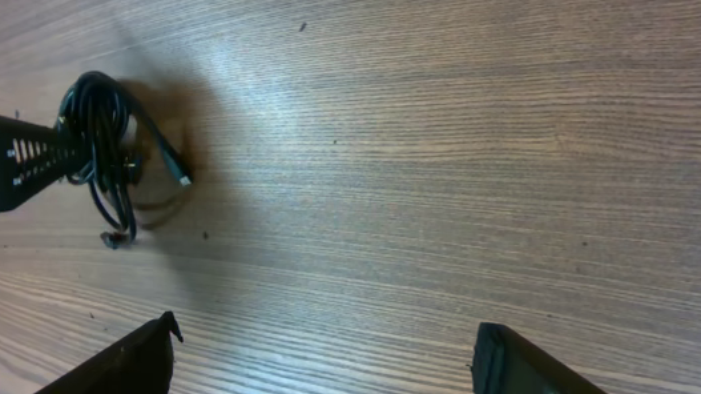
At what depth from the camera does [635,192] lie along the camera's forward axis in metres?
0.24

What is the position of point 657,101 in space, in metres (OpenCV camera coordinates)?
(0.159, -0.050, 0.229)

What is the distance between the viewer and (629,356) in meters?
0.25

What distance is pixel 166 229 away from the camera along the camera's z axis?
0.37 meters

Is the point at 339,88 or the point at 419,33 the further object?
the point at 339,88

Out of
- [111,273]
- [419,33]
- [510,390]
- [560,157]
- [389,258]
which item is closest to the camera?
[510,390]

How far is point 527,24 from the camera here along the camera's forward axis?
0.814 feet

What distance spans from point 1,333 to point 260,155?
42.7 centimetres

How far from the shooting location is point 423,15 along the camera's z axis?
270 millimetres

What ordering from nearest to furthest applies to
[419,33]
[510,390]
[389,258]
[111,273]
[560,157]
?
[510,390]
[560,157]
[419,33]
[389,258]
[111,273]

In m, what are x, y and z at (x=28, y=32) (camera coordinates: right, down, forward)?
(-0.334, -0.170, 0.422)

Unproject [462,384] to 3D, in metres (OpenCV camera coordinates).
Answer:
(0.071, 0.120, 0.283)

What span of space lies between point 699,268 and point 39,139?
431 mm

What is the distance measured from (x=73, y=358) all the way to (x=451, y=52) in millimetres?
471

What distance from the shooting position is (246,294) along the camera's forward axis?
13.52 inches

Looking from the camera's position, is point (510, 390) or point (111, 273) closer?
point (510, 390)

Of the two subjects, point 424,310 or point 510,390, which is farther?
point 424,310

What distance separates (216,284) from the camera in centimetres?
35.5

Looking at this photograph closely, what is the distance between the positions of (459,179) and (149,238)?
0.903 ft

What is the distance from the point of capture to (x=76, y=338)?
435mm

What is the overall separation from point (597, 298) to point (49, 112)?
19.58 inches

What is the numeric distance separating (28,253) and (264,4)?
0.38 meters

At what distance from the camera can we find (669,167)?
23.0 centimetres
